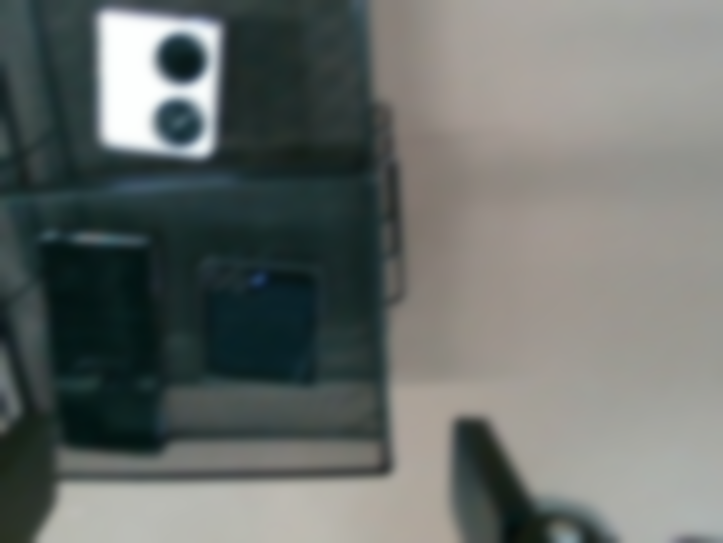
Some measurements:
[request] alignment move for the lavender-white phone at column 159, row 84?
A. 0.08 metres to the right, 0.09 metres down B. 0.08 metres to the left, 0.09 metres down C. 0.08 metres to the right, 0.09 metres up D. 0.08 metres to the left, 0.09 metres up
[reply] D
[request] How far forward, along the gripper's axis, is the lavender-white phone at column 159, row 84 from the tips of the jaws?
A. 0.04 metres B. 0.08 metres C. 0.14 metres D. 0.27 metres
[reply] D
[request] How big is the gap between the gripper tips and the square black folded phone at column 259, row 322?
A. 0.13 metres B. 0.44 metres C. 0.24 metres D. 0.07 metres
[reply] C
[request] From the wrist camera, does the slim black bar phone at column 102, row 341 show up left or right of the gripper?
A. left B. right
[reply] A
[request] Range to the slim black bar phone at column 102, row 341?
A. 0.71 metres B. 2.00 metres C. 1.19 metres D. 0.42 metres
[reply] D
